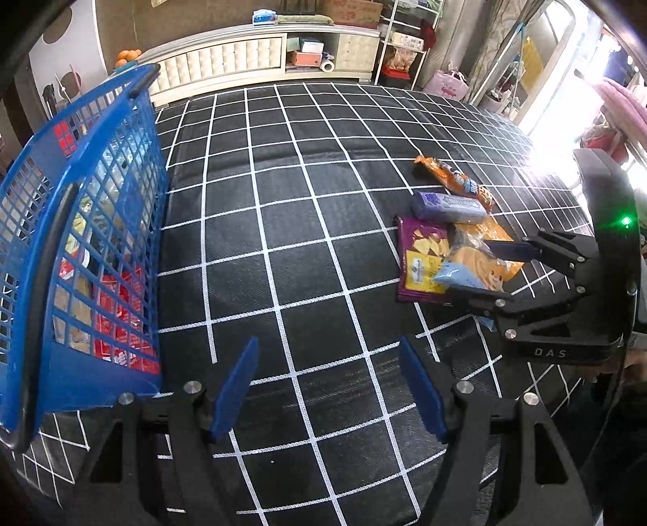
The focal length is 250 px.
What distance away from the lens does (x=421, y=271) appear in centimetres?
18.1

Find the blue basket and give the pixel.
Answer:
(101, 182)

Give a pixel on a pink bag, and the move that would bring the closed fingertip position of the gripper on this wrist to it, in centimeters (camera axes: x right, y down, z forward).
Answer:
(448,85), offset (81.5, -128.1, 103.0)

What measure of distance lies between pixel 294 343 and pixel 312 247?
0.074m

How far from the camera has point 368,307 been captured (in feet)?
0.566

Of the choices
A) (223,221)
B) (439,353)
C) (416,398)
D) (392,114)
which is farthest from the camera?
(392,114)

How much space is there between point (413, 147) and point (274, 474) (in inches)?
13.92

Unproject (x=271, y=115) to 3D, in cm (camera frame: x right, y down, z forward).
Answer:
(-7.3, -20.4, 27.1)

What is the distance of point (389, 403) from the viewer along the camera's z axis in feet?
0.472

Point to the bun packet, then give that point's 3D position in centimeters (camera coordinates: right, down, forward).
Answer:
(472, 271), at (11.2, 0.0, 16.7)

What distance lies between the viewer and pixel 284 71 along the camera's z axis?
3.601 ft

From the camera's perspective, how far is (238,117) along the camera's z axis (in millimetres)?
265

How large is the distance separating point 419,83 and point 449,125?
152.0 centimetres

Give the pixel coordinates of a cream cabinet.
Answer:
(226, 65)

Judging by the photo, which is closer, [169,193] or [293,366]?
[293,366]

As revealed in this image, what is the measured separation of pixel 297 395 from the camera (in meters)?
0.141

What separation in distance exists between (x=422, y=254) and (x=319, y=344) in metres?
0.106

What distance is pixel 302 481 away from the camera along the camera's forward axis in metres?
0.114

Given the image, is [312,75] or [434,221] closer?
[434,221]

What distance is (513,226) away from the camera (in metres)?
0.237

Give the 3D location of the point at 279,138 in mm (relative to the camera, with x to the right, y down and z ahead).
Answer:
(-54, -151, 248)
